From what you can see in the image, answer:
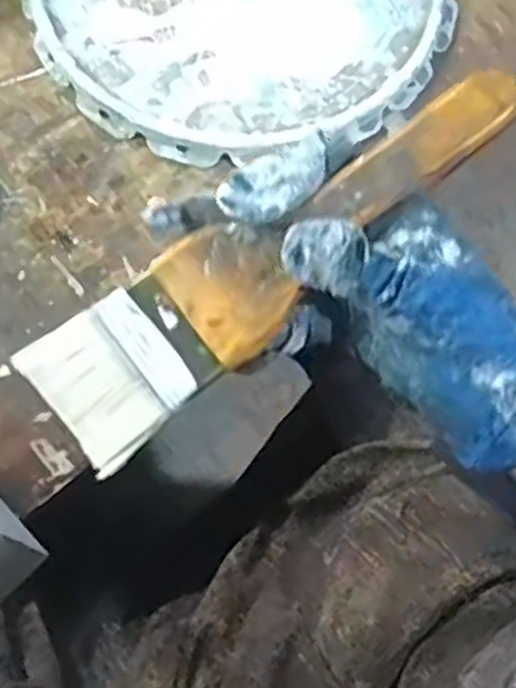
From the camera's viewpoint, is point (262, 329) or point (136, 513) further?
point (136, 513)

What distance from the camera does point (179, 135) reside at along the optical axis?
1.607ft

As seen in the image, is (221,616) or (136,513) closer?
(221,616)

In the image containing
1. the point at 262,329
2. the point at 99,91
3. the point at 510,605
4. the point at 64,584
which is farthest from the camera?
the point at 64,584

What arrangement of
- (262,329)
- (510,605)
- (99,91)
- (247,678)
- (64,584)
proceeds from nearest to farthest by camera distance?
(262,329) → (510,605) → (247,678) → (99,91) → (64,584)

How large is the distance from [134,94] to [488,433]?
33.7 centimetres

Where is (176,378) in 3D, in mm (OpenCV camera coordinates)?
(-29, 13, 277)

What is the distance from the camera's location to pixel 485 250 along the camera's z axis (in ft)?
3.821

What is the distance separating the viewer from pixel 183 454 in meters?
1.023

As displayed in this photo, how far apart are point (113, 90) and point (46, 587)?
35.8 centimetres

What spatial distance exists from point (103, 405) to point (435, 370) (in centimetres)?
12.6

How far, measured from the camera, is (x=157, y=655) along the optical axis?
471mm

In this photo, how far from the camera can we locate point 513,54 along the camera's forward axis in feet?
1.747

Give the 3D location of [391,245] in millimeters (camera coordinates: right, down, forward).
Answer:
(51, -38, 287)

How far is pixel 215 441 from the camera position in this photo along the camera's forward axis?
1.025m

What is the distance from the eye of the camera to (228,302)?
28.0 centimetres

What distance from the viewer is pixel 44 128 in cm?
50.4

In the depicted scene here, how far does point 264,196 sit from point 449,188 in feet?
3.135

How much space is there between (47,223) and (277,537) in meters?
0.262

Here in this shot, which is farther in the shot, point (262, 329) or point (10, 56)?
point (10, 56)

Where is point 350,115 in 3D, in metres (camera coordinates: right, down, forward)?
(0.063, -0.155, 0.504)

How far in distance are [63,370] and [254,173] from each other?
0.331 ft

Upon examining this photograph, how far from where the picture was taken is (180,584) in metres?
0.602
